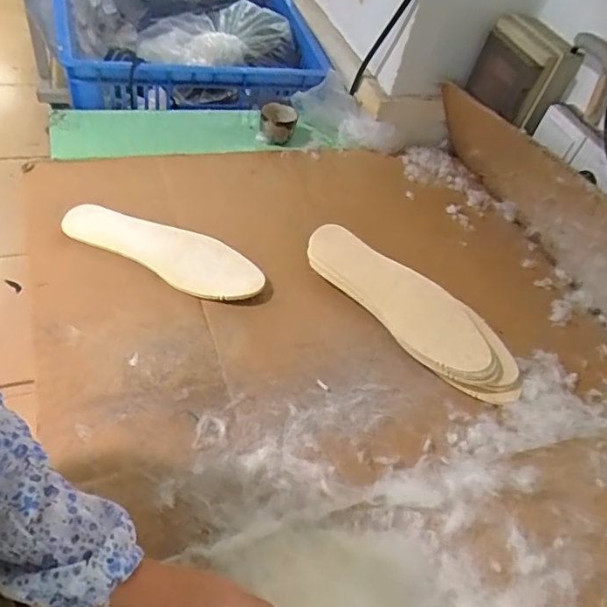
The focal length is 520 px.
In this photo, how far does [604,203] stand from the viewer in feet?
2.22

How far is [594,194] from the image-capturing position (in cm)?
68.7

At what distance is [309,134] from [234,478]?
2.081 feet

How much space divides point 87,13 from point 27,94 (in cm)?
110.1

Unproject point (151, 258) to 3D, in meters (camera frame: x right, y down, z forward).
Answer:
(-0.193, -0.058, 0.656)

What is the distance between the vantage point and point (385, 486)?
1.486ft

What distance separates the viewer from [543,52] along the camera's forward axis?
30.98 inches

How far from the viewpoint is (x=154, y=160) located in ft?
2.56

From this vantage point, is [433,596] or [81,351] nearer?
[433,596]

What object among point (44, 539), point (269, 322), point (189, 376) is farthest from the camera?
point (269, 322)

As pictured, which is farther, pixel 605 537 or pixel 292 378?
pixel 292 378

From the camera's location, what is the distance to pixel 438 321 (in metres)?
0.64

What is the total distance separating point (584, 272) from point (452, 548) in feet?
1.68

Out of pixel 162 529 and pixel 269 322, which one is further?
pixel 269 322

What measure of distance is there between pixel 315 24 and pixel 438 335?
0.75 m

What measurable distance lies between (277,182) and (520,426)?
480 millimetres

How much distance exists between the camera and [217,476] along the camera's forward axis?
19.41 inches

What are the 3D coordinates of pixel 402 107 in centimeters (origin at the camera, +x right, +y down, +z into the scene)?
(16.8, -33.3, 88.4)

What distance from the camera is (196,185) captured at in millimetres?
765

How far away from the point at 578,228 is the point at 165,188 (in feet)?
1.97

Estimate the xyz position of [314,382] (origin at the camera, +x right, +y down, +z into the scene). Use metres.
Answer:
(0.013, 0.089, 0.578)

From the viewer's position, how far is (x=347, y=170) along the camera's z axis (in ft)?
2.81

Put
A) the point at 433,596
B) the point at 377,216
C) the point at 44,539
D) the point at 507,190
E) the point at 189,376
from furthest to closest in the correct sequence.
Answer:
1. the point at 507,190
2. the point at 377,216
3. the point at 189,376
4. the point at 433,596
5. the point at 44,539
